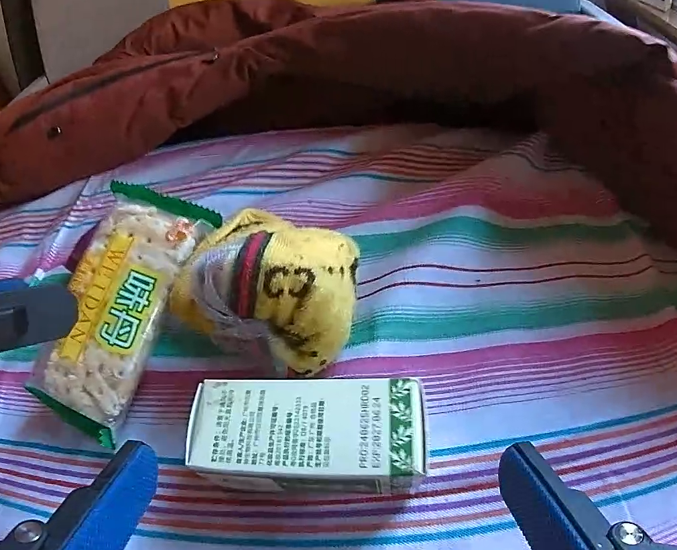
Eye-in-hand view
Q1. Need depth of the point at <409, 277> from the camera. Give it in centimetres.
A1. About 17.0 cm

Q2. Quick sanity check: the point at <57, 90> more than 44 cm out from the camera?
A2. No

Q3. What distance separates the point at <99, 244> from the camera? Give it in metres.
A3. About 0.149 m

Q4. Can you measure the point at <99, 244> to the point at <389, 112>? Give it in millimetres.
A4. About 185 mm

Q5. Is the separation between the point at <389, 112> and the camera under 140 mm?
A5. No

